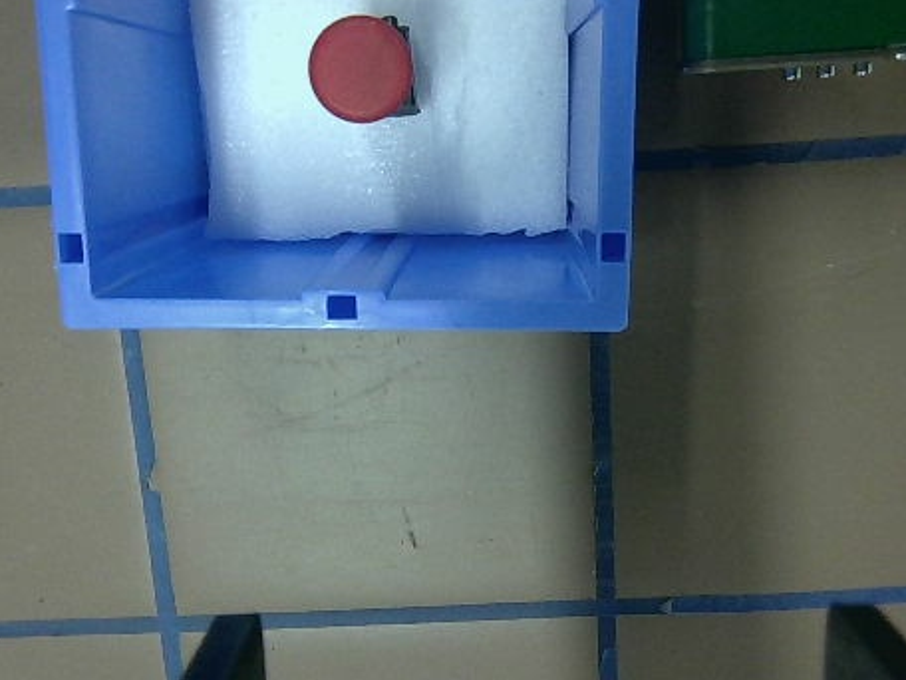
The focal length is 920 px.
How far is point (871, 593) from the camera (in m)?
0.495
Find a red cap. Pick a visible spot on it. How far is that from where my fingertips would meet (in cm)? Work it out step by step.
Where the fingertips would meet: pixel (537, 634), depth ~ 16.0 cm
Red cap: pixel (362, 56), depth ~ 33.4 cm
Forward = object depth - fingertip depth = 33.4 - 16.0 = 17.4 cm
Right of the fingertips ~ -5.0 cm
Down from the fingertips ~ -14.7 cm
Distance = sqrt(forward**2 + right**2 + down**2) = sqrt(17.4**2 + (-5.0)**2 + (-14.7)**2) = 23.3 cm
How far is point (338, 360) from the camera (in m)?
0.474
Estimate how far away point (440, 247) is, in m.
0.412
